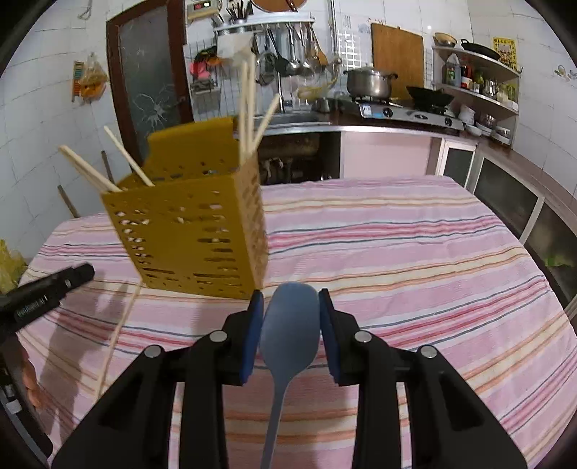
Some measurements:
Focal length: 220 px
Q1. Distance, point (x=213, y=251) to the loose chopstick at (x=117, y=330)?
(A) 83 millimetres
(B) 23 millimetres
(C) 44 millimetres
(D) 159 millimetres
A1. (D) 159 millimetres

Q2. Estimate how far from the lens the blue spoon at (x=290, y=325) is.
(A) 105 millimetres
(B) 53 millimetres
(C) 414 millimetres
(D) 209 millimetres
A2. (A) 105 millimetres

Q3. distance from point (x=229, y=168) to the holder at (x=191, y=231)?
(A) 81 millimetres
(B) 44 millimetres
A3. (A) 81 millimetres

Q4. Which is farther out, point (x=281, y=262) or point (x=307, y=101)?
(A) point (x=307, y=101)
(B) point (x=281, y=262)
A4. (A) point (x=307, y=101)

Q5. Report the point-to-point distance between point (x=281, y=262) and the blue spoon at (x=290, y=325).
(A) 98 millimetres
(B) 145 millimetres
A5. (B) 145 millimetres

Q6. Compared to point (x=213, y=251), how much farther from the lens is point (x=229, y=168)?
(A) 16 millimetres
(B) 7 millimetres
(C) 75 millimetres
(D) 34 millimetres
A6. (D) 34 millimetres

Q7. Please determine whether the loose chopstick at (x=117, y=330) is closer to the camera than point (x=157, y=80).
(A) Yes
(B) No
A7. (A) Yes

